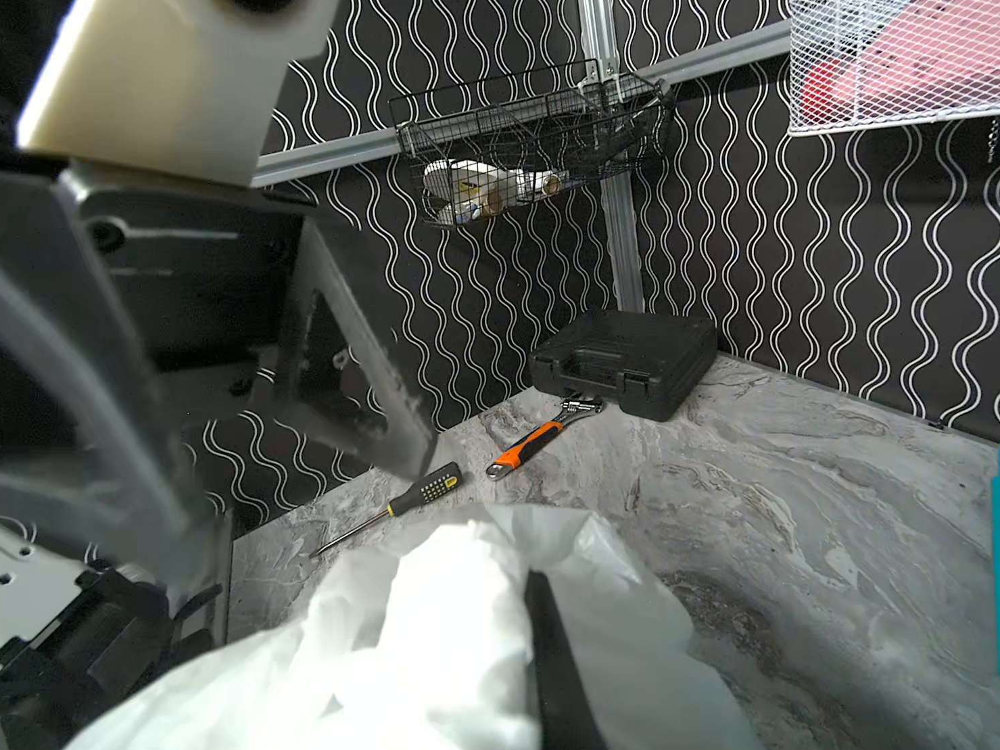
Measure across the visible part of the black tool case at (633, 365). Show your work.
True size ≈ 26.8 cm
Opposite edges: (529, 357), (707, 372)
Size in the image = √((707 - 529)² + (372 - 357)²) = 179 px
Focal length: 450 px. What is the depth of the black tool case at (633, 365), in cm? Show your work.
Distance = focal length · true size / size in the image = 450 · 26.8 / 179 = 67.4 cm
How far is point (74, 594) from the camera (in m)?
0.309
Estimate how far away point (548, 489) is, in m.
0.539
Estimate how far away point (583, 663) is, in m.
0.097
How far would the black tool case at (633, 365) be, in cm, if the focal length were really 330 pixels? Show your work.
Distance = focal length · true size / size in the image = 330 · 26.8 / 179 = 49.4 cm
